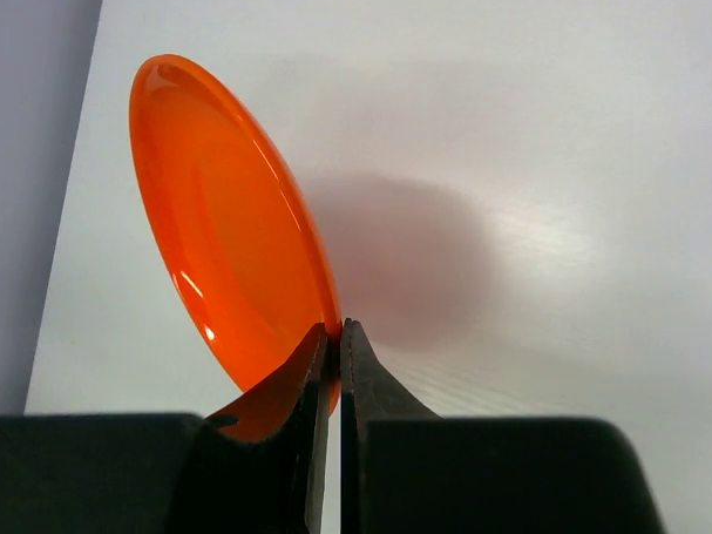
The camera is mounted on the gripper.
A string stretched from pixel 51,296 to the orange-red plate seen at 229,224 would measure 31.3 centimeters.
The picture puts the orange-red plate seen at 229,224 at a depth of 19.6 centimeters.
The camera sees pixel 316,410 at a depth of 8.2 centimeters.
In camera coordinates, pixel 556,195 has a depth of 21.4 centimeters.
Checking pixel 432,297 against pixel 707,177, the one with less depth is pixel 707,177.
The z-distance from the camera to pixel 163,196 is 21.0 centimeters.
